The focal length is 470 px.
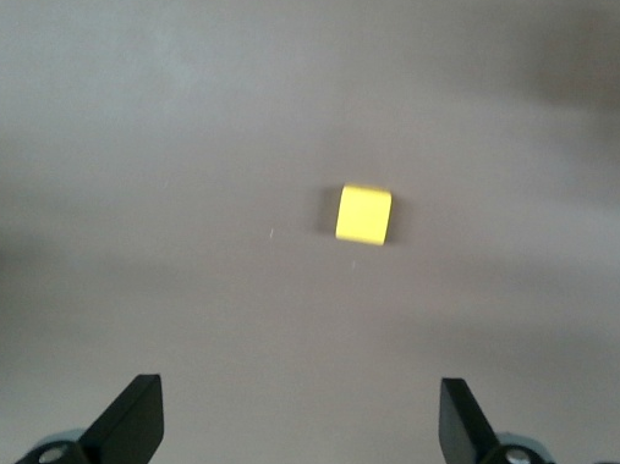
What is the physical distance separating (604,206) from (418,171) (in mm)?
204

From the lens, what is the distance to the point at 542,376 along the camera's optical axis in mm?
531

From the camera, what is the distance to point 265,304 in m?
0.554

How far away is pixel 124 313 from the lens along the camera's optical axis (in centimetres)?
57.7

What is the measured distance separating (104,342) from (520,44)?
22.83 inches

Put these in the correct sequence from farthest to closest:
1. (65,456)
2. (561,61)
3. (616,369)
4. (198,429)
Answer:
(198,429) → (616,369) → (561,61) → (65,456)

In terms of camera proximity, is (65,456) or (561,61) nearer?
(65,456)

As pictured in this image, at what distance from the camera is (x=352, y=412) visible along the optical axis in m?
0.567

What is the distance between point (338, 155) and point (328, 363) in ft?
0.793

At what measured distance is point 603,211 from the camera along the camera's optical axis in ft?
1.605

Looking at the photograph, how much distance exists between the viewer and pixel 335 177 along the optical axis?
20.36 inches

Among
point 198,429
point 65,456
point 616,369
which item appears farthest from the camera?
point 198,429

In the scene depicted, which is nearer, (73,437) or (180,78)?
(180,78)

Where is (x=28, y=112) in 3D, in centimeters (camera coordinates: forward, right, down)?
(54.4, -31.7, -13.5)

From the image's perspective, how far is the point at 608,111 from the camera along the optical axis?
0.470 metres

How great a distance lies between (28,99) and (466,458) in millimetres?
589

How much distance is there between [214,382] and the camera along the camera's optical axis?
1.904 feet

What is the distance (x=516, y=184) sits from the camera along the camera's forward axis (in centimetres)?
49.5

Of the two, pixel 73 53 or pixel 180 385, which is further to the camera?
pixel 180 385

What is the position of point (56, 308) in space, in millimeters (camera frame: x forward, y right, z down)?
(586, -304, 91)

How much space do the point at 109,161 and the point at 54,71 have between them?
4.51 inches

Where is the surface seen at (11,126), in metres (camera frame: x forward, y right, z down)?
(0.549, -0.338, -0.121)

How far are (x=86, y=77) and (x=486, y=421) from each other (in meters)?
0.549
